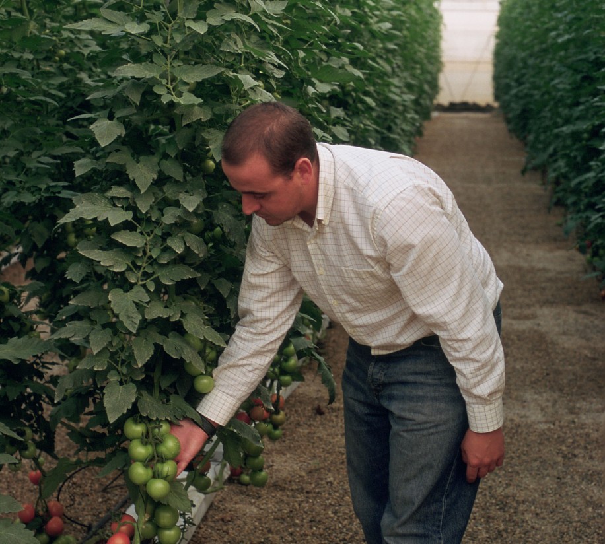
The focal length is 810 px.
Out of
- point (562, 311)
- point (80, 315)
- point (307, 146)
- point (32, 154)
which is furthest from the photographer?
point (562, 311)

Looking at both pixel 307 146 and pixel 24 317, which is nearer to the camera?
pixel 307 146

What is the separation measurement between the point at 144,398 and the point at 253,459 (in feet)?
2.25

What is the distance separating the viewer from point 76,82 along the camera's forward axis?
3.19 meters

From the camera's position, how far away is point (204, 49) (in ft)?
7.07

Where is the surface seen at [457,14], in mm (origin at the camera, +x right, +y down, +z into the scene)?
(5364, -8933, 27953)

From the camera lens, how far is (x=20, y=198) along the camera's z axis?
102 inches

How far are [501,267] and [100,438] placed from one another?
5.17 meters

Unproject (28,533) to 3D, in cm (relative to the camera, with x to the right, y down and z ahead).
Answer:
(-57, 55, 169)

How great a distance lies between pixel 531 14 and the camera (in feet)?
36.4

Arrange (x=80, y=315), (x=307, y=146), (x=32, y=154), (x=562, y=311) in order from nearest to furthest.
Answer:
1. (x=307, y=146)
2. (x=80, y=315)
3. (x=32, y=154)
4. (x=562, y=311)

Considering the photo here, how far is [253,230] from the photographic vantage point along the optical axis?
214 centimetres

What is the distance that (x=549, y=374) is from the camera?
4641 mm

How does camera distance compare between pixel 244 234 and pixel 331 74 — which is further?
pixel 331 74

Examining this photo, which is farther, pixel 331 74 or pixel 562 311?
pixel 562 311

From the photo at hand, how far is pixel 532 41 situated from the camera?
10.2m

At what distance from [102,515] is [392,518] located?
1.56 m

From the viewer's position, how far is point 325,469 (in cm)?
355

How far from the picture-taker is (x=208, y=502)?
317cm

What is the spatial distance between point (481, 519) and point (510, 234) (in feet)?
17.4

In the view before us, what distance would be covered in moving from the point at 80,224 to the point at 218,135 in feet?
3.64

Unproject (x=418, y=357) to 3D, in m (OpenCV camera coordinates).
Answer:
(0.29, 0.21, 2.02)

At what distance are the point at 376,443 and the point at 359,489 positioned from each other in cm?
17
